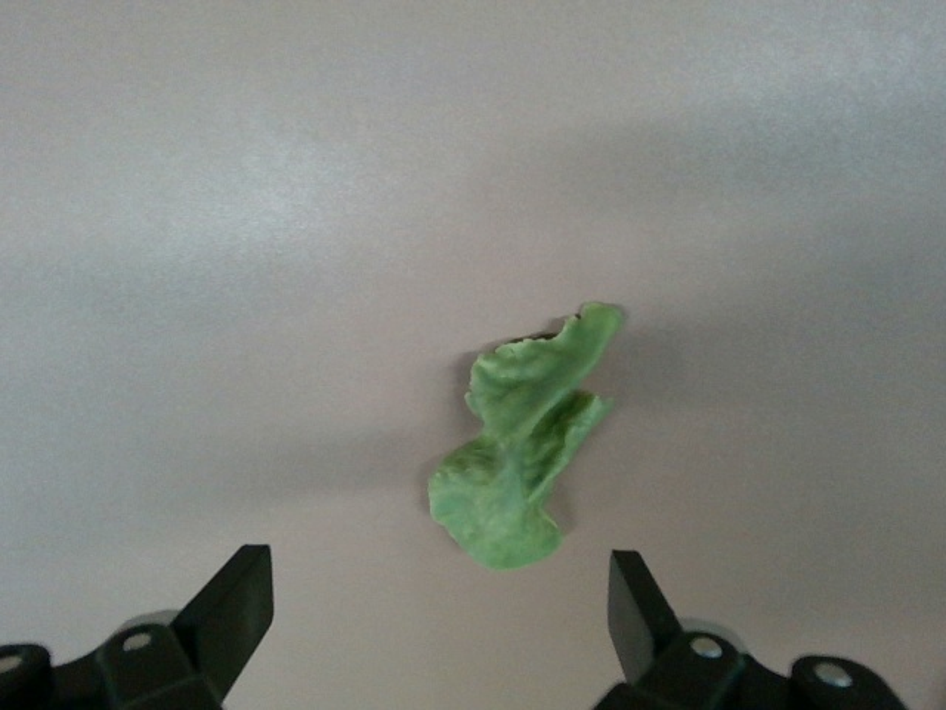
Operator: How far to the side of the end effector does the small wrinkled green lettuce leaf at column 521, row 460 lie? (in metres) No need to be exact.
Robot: 0.03 right
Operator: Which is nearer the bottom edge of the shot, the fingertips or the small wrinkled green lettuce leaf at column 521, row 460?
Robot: the fingertips
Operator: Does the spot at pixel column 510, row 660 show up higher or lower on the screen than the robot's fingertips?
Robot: lower
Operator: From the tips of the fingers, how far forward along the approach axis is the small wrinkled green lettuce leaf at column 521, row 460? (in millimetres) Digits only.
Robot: 76
